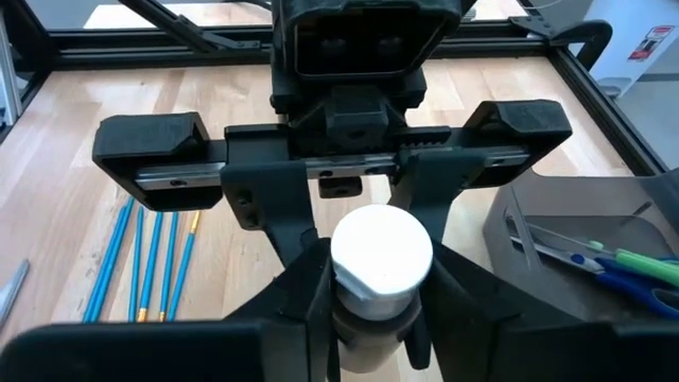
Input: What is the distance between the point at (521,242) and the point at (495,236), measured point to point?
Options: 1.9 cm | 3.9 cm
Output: 3.9 cm
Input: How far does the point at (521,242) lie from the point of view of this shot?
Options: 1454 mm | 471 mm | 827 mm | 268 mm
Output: 268 mm
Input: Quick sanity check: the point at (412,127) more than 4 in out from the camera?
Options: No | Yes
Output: Yes
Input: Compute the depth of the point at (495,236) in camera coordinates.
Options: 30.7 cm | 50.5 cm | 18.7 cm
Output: 30.7 cm
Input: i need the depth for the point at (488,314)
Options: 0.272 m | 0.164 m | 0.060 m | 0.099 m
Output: 0.060 m
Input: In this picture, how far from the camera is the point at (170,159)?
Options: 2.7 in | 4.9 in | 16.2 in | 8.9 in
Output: 4.9 in
